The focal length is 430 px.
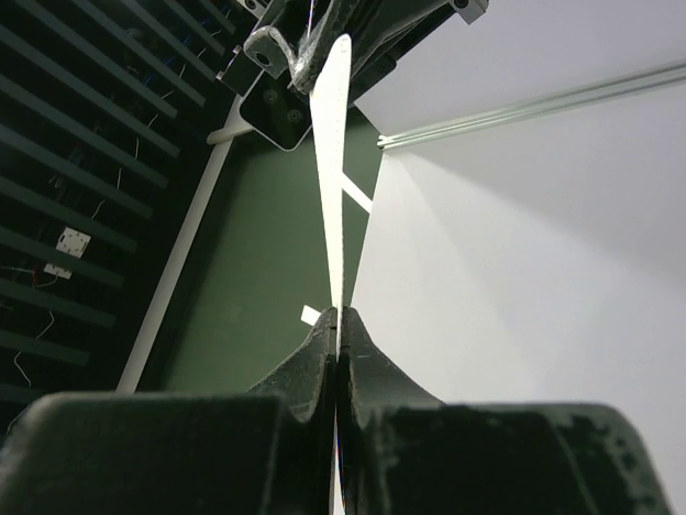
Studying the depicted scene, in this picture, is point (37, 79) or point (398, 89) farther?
point (37, 79)

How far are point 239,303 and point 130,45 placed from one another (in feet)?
5.823

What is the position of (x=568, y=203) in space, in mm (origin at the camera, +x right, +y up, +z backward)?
(406, 98, -768)

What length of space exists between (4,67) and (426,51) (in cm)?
260.3

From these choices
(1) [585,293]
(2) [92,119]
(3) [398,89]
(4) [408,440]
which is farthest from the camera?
(2) [92,119]

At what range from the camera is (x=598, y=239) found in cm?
71.5

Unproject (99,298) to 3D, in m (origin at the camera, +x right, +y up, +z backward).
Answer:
(-1.599, -0.271, -2.816)

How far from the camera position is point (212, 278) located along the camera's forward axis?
2653 mm

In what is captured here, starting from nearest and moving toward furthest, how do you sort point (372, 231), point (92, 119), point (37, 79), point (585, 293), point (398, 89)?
point (585, 293), point (398, 89), point (372, 231), point (37, 79), point (92, 119)

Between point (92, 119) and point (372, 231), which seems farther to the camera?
point (92, 119)

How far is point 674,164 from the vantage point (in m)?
0.691

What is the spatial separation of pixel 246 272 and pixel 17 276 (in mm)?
1361

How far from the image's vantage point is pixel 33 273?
2.552 m

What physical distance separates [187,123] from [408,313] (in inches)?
106.43

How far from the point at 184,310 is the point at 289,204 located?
978mm

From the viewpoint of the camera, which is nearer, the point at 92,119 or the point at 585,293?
the point at 585,293

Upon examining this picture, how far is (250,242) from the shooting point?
255.7 centimetres

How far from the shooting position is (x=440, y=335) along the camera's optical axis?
0.818 m

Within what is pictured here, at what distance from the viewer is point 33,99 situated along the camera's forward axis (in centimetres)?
243.8

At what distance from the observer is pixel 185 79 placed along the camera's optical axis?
299.5cm

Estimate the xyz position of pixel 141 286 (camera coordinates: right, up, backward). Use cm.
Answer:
(-139.7, -20.2, -297.5)

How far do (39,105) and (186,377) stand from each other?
177.1cm

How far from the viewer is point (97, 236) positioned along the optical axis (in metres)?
2.752
